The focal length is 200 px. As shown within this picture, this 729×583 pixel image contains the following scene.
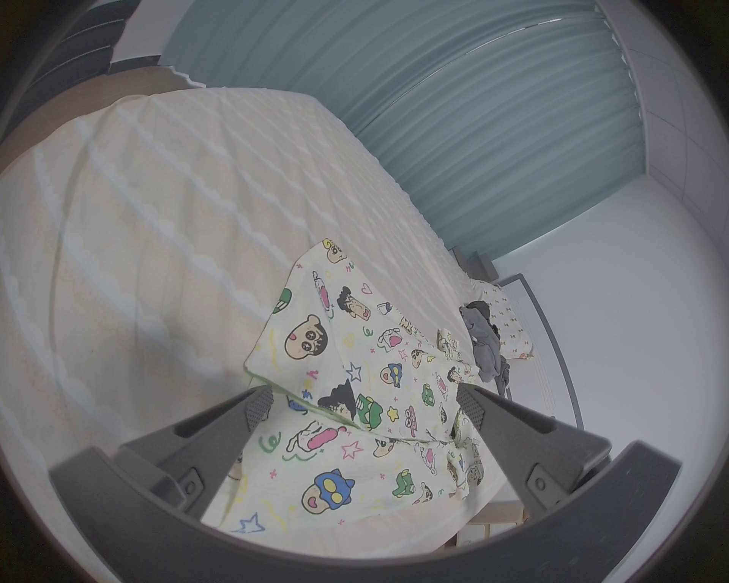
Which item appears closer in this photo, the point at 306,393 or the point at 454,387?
the point at 306,393

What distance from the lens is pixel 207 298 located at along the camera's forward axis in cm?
15.0

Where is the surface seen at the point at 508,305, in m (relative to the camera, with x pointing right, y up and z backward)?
(1.192, -0.118, -1.384)

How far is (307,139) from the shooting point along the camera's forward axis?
1.446 feet

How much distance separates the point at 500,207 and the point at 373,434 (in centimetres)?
182.5

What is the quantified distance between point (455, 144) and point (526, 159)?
1.887 feet

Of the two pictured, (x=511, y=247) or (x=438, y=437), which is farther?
(x=511, y=247)

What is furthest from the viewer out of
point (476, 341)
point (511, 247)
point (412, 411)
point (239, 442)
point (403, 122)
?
point (511, 247)

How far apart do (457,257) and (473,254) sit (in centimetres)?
22.2

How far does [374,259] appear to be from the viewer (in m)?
0.416

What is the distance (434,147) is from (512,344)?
1417 mm

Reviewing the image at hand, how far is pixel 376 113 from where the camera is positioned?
0.934 meters

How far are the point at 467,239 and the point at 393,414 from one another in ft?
5.974

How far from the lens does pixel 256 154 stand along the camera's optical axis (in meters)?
0.273

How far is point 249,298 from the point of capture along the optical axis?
0.599 feet

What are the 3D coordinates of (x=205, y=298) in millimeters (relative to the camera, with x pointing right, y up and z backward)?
(-141, -6, -148)

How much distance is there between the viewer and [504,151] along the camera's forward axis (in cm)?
100.1

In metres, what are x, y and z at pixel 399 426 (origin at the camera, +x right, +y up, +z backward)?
(0.053, -0.196, -0.249)

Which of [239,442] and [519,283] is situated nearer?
[239,442]

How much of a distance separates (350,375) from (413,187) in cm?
143.0

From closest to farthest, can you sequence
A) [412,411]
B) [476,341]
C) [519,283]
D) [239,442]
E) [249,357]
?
[239,442] → [249,357] → [412,411] → [476,341] → [519,283]

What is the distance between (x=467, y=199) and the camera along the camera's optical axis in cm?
134.7

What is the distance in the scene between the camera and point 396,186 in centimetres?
100.4
